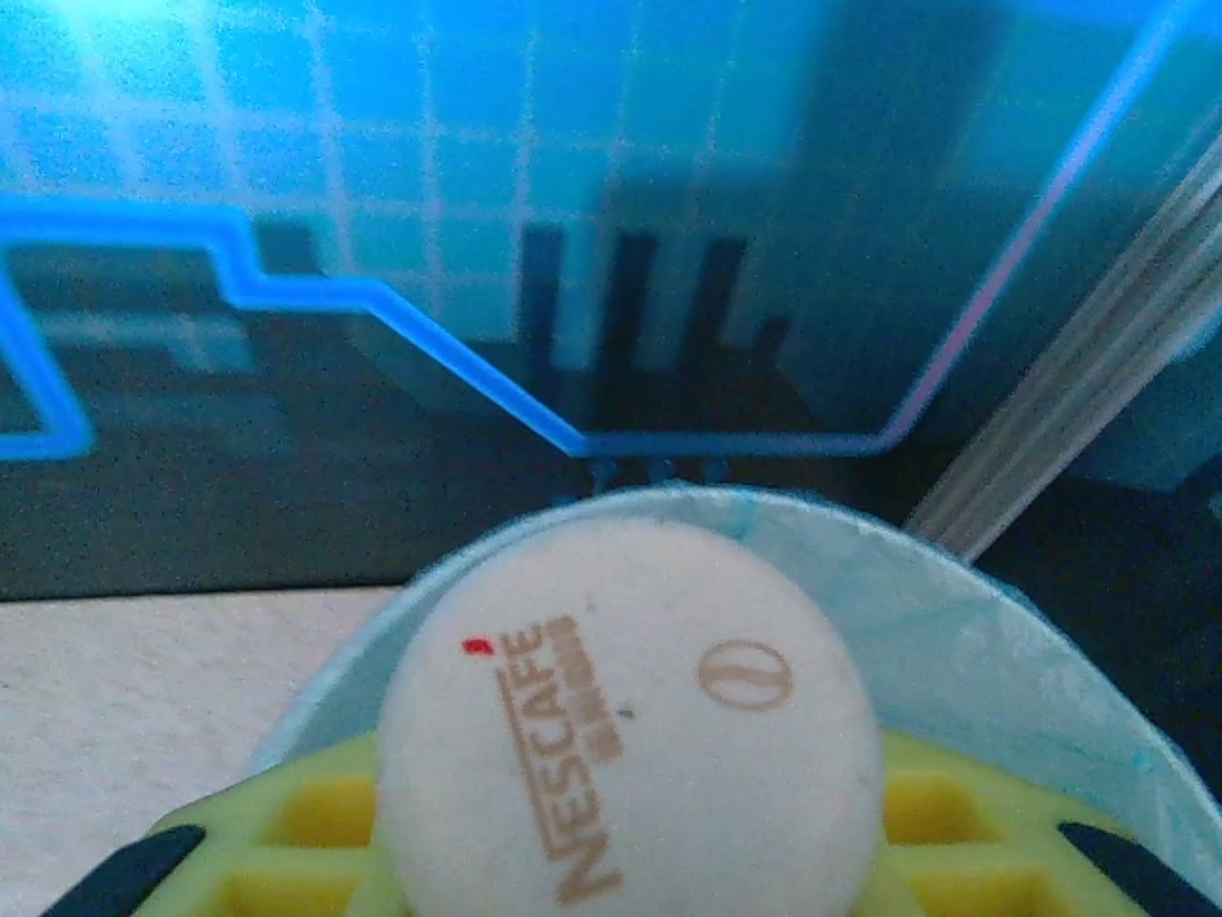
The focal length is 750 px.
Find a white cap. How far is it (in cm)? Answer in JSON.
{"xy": [631, 730], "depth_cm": 5.4}
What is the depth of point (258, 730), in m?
0.46
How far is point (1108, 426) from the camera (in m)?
0.43
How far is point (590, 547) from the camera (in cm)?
6.6
